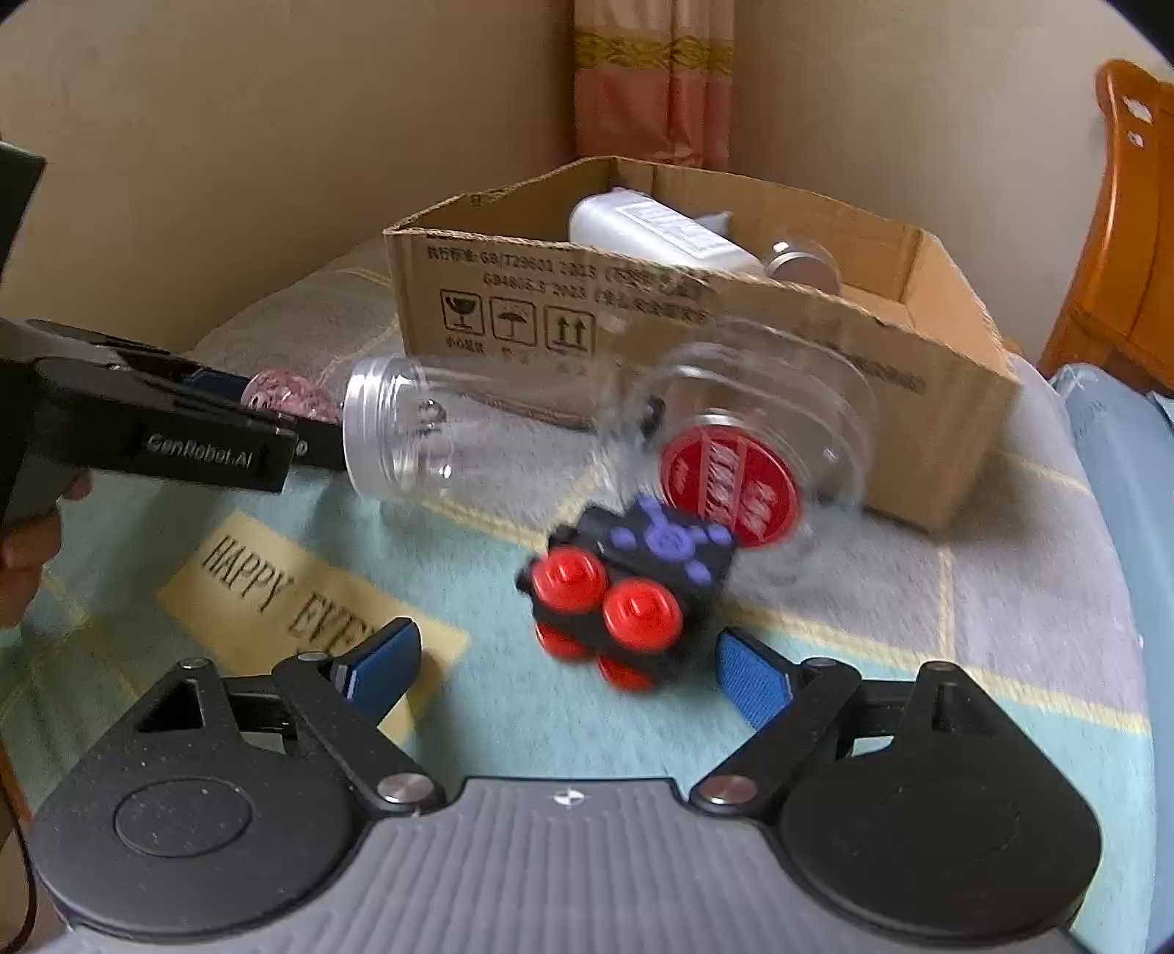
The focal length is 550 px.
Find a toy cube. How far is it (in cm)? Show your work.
Location: (632, 580)
Endpoints: (545, 554), (704, 621)
Size in pixels = √((704 − 545)² + (621 − 554)²) = 173 px
Actual size ≈ 4.6 cm
Depth = focal length × actual size / size in pixels = 550 × 4.6 / 173 = 14.6 cm
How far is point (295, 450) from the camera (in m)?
0.152
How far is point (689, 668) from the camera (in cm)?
15.1
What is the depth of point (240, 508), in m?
0.194
